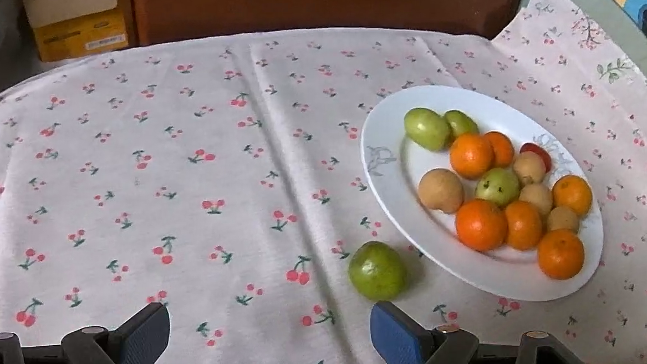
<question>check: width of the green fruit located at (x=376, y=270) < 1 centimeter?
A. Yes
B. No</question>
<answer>B.</answer>
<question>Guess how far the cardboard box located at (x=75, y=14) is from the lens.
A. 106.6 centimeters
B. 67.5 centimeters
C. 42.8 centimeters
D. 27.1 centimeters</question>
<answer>C.</answer>
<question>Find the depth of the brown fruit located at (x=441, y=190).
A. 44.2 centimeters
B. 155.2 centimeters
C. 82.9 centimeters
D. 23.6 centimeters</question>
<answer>D.</answer>
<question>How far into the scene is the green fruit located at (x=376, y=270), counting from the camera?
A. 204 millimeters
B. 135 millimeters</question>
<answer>A.</answer>
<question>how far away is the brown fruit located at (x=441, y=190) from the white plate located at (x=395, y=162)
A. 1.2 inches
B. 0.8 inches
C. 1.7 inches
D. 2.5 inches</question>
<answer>C.</answer>
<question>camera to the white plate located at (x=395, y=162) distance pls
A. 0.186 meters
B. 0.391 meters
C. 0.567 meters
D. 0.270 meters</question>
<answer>D.</answer>
